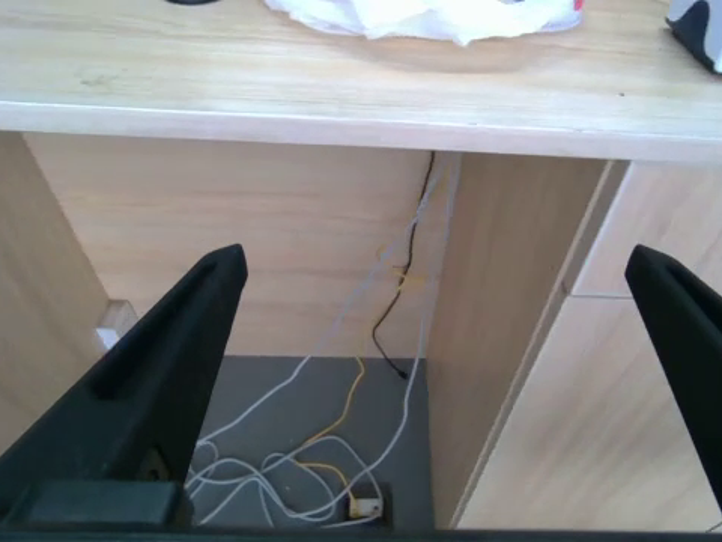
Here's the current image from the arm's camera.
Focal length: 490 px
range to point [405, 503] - 40.4 in.
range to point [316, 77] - 12.7 in.
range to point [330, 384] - 46.7 in.
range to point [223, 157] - 33.4 in.
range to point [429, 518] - 39.8 in.
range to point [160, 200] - 36.2 in.
